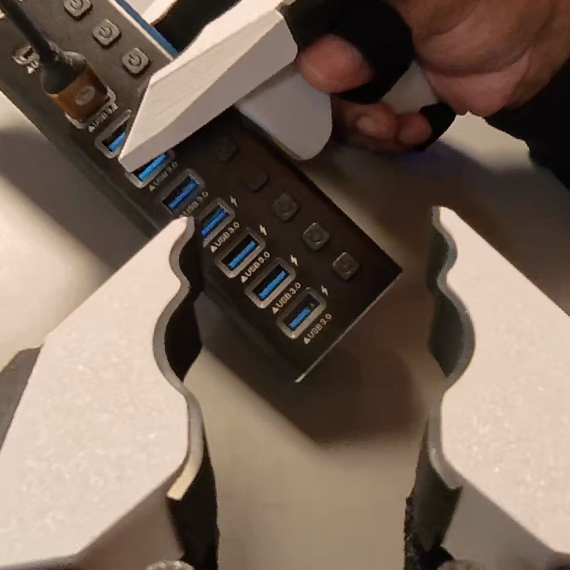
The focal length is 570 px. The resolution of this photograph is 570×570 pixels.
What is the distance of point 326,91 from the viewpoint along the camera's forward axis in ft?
0.626

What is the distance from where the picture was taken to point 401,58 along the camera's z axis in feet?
0.619

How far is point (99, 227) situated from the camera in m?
0.208

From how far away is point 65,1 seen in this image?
188mm

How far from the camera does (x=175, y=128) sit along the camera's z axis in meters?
0.172

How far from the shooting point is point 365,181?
0.884ft

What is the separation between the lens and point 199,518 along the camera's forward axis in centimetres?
7.7

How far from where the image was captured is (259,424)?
18.3 cm

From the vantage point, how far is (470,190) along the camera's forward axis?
0.292 meters
